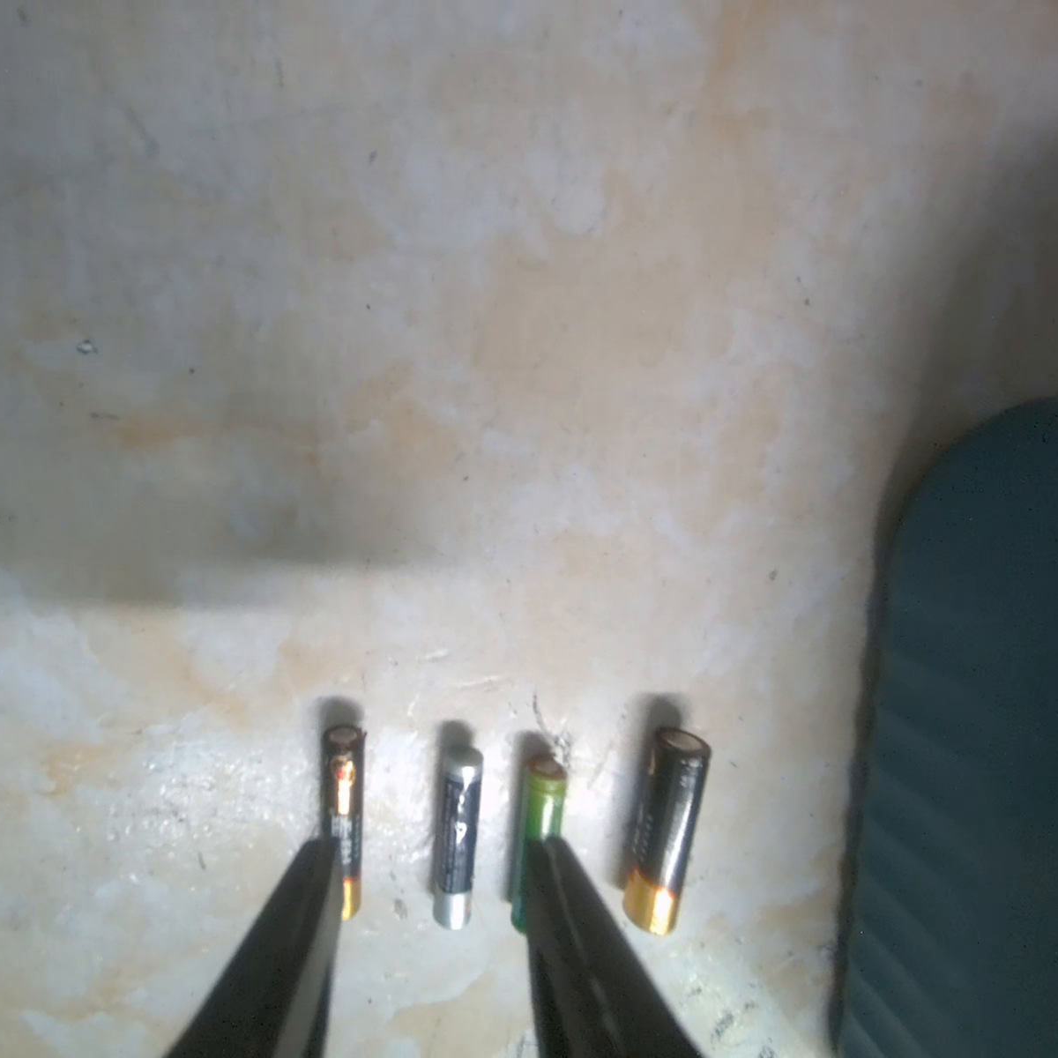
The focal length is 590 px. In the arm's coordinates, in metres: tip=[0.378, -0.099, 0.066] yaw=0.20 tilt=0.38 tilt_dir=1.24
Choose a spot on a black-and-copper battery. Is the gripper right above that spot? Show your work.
Black-and-copper battery: at (678, 758)
Spot straight below the gripper: (407, 720)
Gap right in the image ≈ 0.065 m
Gap up in the image ≈ -0.010 m
Image right, in the arm's axes = (cos(yaw), sin(yaw)) = (cos(0.20), sin(0.20)) = (0.980, 0.199)
Image up, in the arm's axes = (-sin(yaw), cos(yaw)) = (-0.199, 0.980)
Move = gap right × image right + gap up × image up = 0.065 × (0.980, 0.199) + (-0.010) × (-0.199, 0.980) = (0.066, 0.003) m
New position = tip + move = (0.378, -0.099) + (0.066, 0.003) = (0.444, -0.096) m
Length of the move = √(0.066² + 0.003²) = 0.066 m
Lined up (within 0.02 m)? 0.066 ≥ 0.02, so no
